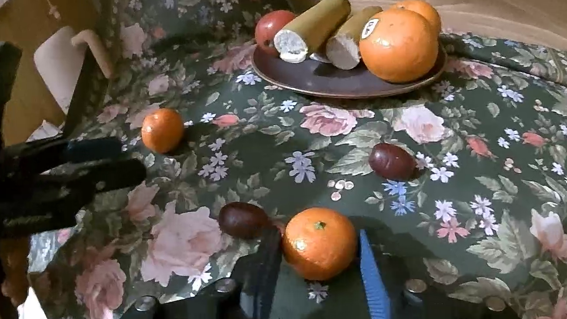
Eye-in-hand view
Prompt: If the picture were flipped upside down, would the small dark fruit at pixel x=389, y=161 be above the red apple?
Response: yes

Prompt: In standard image pixel coordinates, would the check x(the small dark fruit at pixel x=389, y=161) < x(the red apple) pass?
Response: no

Prompt: If only the left half of the picture were kept, would the part of the flowered cloth at pixel x=530, y=206 be cropped out?
Response: yes

Prompt: If the red apple and the small dark fruit at pixel x=389, y=161 exchange spots in this image, where does the red apple sit relative to the small dark fruit at pixel x=389, y=161, right or left?
Response: right

Prompt: Is it false that the small dark fruit at pixel x=389, y=161 is closer to the camera than the red apple?
Response: no

